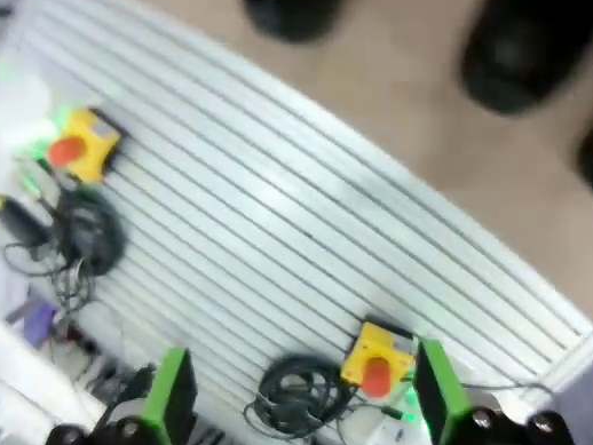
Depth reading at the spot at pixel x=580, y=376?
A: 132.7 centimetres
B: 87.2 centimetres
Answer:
A
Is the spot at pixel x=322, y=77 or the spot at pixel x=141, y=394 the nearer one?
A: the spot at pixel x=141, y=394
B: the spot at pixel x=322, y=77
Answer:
B
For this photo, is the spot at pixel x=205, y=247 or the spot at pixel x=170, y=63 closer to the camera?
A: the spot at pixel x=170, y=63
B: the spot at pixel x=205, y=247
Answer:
A
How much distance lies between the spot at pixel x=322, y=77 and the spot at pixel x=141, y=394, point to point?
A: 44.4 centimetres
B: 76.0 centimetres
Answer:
A
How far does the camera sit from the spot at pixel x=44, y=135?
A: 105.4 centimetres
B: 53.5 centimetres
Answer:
B
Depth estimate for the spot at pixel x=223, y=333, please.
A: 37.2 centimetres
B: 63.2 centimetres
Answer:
B
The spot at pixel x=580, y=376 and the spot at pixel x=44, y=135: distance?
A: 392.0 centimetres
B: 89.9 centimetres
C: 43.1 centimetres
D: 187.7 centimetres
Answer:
D
